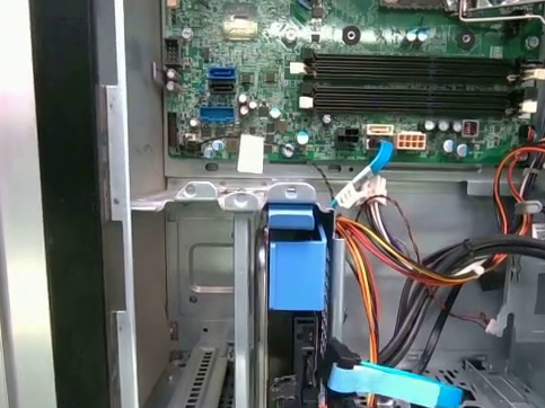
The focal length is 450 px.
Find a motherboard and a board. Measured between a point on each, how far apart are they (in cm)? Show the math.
Motherboard: pixel (319, 59), depth ≈ 29.1 cm
Board: pixel (242, 21), depth ≈ 29.2 cm
Offset in the image plane ≈ 5.7 cm
Depth offset = 29.2 - 29.1 = 0.1 cm
Distance = sqrt(offset in the image plane^2 + depth offset^2) = sqrt(5.7^2 + 0.1^2) = 5.7 cm
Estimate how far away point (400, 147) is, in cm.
29.8
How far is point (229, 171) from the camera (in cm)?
31.1
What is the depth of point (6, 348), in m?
0.342
